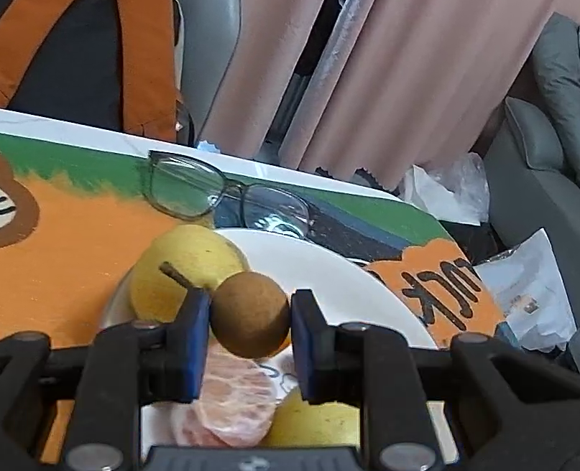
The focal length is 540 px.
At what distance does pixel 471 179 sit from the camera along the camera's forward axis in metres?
1.926

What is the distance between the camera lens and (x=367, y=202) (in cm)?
50.8

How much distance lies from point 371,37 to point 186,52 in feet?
3.413

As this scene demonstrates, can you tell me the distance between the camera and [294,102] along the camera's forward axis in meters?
1.777

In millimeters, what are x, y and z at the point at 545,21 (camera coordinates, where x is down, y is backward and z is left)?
(-785, -1764, -998)

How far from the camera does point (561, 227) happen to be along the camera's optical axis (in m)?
1.634

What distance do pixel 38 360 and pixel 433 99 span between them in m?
1.877

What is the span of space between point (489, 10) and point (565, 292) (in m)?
0.959

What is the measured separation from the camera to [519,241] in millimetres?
1788

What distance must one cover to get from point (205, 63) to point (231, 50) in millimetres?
39

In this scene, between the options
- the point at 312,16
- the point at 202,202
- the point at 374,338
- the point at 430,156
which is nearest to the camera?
the point at 374,338

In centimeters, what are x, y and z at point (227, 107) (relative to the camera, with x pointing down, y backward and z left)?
(-40.2, -164.1, 19.5)

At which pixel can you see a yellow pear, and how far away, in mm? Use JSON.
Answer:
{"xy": [185, 271], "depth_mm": 226}

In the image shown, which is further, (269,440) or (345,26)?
(345,26)

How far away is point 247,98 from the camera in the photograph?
5.385ft

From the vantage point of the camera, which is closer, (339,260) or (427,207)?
(339,260)

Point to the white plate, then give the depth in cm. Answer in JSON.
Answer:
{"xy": [365, 293], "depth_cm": 35.1}

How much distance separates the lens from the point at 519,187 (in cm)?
182.8

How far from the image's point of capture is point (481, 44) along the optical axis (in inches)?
67.31

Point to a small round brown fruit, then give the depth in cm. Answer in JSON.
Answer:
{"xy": [251, 314], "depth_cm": 13.4}
